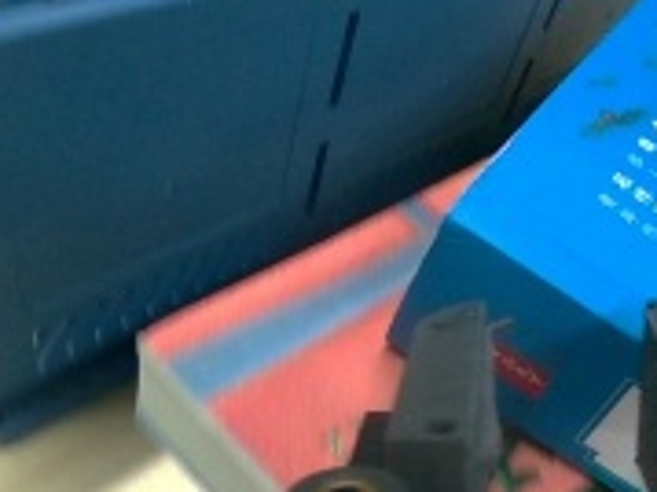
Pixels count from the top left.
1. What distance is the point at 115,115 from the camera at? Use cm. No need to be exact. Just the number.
15
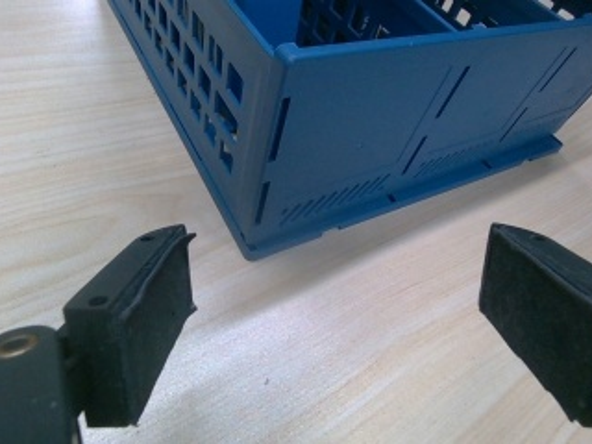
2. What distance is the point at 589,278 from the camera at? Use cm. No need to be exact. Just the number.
7
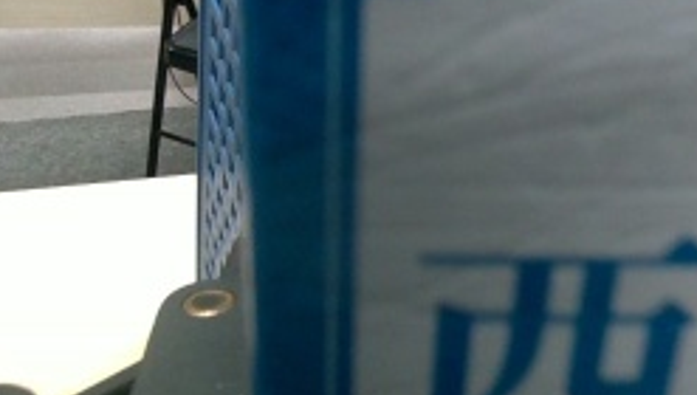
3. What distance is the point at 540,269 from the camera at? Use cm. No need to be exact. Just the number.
5
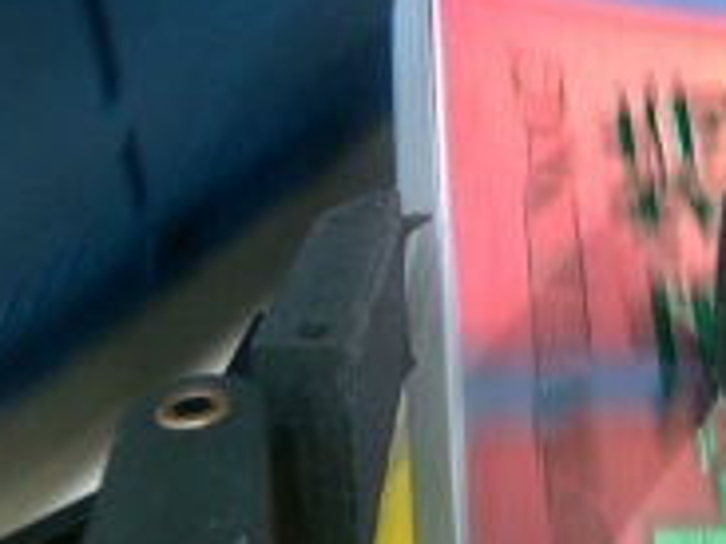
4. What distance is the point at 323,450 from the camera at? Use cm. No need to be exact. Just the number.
7
